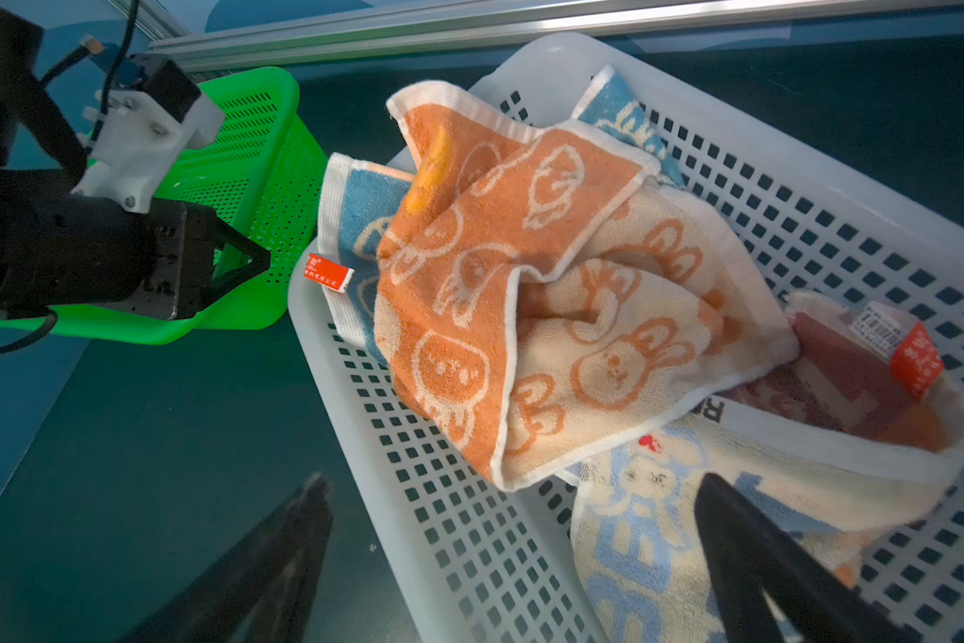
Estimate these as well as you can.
1. The lettered towel @ [629, 554] is the target. How far do I shift sideways and vertically to align?
Aligning the claw with the lettered towel @ [629, 554] in the gripper's frame takes 7.5 centimetres right and 13.9 centimetres down.
2. If the end effector should aim straight at the blue towel @ [361, 210], what in-plane move is needed?
You point straight at the blue towel @ [361, 210] after moving 9.7 centimetres left and 1.5 centimetres up.
3. How far are the gripper fingertips from the orange towel @ [487, 255]?
Measured from the fingertips, the orange towel @ [487, 255] is 15.8 centimetres away.
4. aim check on the white basket @ [320, 359], tolerance 5 centimetres
Answer yes or no.
no
5. If the end effector travels 9.3 centimetres straight along where it's pointed, does it stop short of the blue towel @ [361, 210]? Answer yes or no.
yes
6. How far back from the lens is the lettered towel @ [629, 554]?
The z-distance from the camera to the lettered towel @ [629, 554] is 21.5 centimetres.
